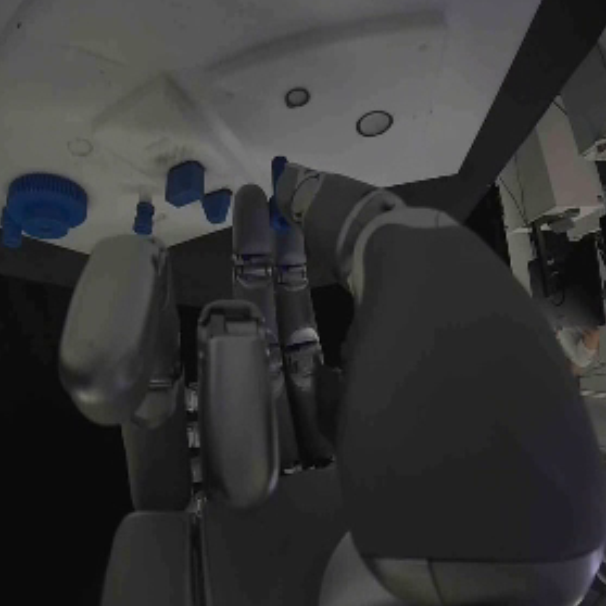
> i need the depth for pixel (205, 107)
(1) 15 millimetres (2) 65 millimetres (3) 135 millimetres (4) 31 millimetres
(3)
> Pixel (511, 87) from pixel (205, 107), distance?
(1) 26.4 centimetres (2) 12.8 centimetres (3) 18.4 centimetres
(3)
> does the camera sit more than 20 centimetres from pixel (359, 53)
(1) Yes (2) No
(2)
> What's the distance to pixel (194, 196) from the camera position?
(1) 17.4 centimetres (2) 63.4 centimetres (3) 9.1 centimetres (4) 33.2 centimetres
(1)
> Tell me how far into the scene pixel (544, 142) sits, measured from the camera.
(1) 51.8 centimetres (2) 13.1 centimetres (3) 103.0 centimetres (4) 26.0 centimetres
(3)
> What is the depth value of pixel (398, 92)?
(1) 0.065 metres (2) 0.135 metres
(2)
